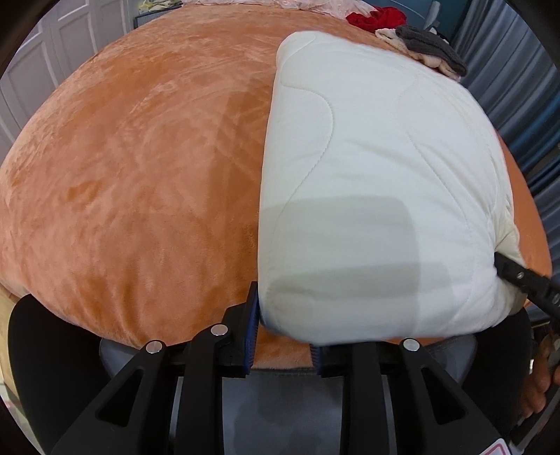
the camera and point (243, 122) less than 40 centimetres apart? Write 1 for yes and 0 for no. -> 1
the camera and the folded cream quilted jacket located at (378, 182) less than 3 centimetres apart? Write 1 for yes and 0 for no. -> 0
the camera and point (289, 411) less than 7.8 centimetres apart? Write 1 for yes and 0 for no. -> 0
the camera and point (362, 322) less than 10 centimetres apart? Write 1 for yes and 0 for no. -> 1
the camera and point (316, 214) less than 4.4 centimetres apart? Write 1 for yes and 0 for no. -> 0
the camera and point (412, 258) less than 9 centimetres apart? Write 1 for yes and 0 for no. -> 1
